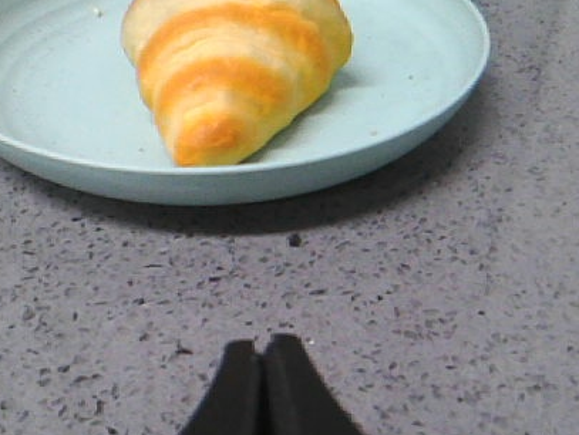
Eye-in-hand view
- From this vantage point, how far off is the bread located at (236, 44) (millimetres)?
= 225
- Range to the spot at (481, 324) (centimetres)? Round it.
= 18
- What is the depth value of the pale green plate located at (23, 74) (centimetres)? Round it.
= 27
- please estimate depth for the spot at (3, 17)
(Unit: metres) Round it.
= 0.29
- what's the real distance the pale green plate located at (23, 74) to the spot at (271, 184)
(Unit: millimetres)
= 137
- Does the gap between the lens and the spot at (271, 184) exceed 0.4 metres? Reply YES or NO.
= NO
